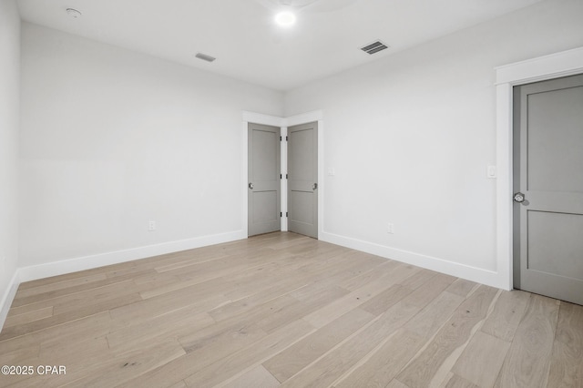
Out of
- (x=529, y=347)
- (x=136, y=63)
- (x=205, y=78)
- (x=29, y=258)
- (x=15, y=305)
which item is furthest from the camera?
(x=205, y=78)

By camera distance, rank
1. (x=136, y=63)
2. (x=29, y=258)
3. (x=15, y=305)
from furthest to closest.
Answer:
(x=136, y=63)
(x=29, y=258)
(x=15, y=305)

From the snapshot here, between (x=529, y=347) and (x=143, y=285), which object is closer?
(x=529, y=347)

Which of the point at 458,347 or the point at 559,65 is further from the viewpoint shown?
the point at 559,65

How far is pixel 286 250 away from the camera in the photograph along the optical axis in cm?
411

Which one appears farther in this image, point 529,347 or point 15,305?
point 15,305

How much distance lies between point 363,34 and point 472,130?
1626 mm

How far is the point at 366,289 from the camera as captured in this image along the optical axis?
274cm

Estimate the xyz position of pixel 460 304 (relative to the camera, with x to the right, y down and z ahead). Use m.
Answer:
(1.54, 1.01, 2.42)

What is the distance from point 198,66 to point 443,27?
327 centimetres

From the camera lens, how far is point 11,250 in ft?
8.20

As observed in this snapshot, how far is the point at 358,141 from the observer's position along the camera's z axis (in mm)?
4043

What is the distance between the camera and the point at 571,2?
2320 millimetres

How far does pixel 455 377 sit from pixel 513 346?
2.07 ft

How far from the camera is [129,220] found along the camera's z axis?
3559mm

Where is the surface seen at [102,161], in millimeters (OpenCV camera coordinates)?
(-2361, -404, 3320)

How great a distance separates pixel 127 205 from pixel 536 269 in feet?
15.5

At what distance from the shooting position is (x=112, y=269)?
3258 mm

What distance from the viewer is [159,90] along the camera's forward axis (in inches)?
148

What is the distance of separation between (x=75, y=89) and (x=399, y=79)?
4.01 meters

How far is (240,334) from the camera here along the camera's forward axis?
77.2 inches

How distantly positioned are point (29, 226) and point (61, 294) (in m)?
0.95

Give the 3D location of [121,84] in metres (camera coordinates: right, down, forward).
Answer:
(-2.20, -1.42, 3.45)
